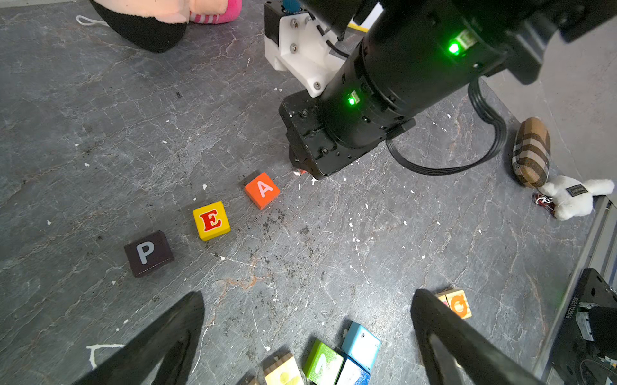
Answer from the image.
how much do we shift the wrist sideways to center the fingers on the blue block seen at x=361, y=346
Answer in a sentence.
Compared with the fingertips, the blue block seen at x=361, y=346 sits off to the side by 2.1 inches right.
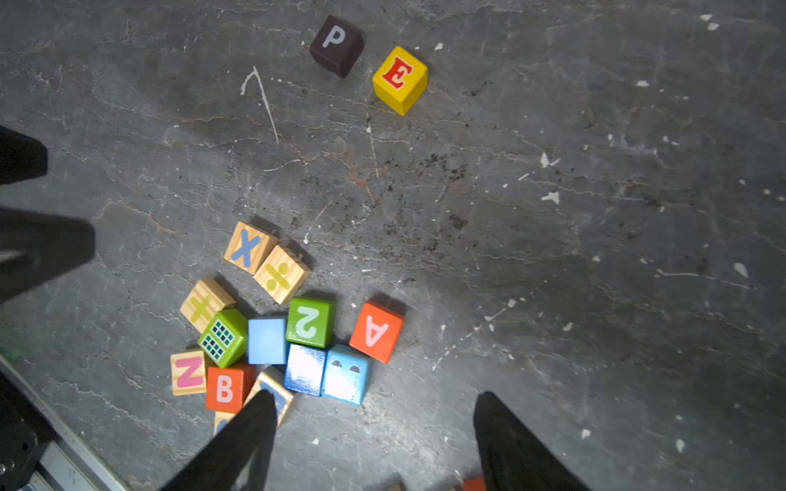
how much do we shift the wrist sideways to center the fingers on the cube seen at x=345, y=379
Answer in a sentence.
Compared with the fingertips, the cube seen at x=345, y=379 sits off to the side by 0.9 inches left.
